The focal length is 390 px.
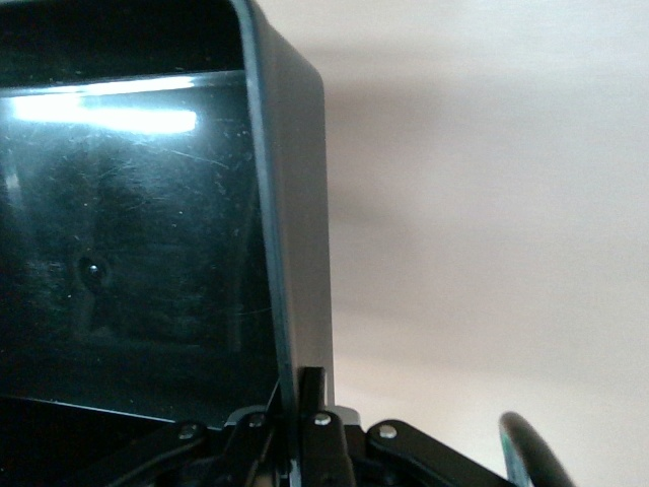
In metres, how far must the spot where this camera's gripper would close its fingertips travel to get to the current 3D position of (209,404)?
0.14

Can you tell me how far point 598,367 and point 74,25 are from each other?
0.45 metres

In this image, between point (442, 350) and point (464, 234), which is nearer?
point (464, 234)

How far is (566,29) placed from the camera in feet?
0.82

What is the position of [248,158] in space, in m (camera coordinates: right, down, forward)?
(-0.042, -0.047, 0.213)

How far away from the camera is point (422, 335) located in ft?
1.28

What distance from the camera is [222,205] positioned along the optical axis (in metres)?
0.23

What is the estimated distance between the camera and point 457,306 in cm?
36.6

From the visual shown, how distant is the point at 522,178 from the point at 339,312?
21.1cm

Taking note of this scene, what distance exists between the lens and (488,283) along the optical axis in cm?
34.7

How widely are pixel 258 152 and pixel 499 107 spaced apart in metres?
0.24

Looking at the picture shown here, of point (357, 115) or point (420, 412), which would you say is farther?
point (420, 412)

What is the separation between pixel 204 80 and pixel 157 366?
193 mm

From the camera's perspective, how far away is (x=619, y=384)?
0.35 m

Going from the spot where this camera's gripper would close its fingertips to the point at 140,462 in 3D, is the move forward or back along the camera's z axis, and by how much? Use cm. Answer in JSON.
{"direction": "back", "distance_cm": 6.6}

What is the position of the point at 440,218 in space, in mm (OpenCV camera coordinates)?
(96, -22, 333)

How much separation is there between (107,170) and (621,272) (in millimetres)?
383

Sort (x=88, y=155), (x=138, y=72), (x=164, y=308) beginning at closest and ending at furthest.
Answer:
(x=138, y=72), (x=88, y=155), (x=164, y=308)

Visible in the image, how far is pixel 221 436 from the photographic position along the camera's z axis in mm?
118

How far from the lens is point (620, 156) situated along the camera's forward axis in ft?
0.90

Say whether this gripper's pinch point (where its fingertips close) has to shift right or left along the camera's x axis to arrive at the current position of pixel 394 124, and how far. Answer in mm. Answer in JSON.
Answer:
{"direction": "right", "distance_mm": 64}

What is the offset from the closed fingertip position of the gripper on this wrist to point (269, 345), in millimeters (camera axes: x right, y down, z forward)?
(-26, 4, 85)

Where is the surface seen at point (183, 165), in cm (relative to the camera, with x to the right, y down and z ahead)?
(-8.3, -4.6, 22.5)

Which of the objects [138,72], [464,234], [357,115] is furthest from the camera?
[464,234]

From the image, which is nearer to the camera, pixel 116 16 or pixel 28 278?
pixel 116 16

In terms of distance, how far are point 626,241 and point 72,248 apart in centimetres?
40.6

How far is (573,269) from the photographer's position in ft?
1.05
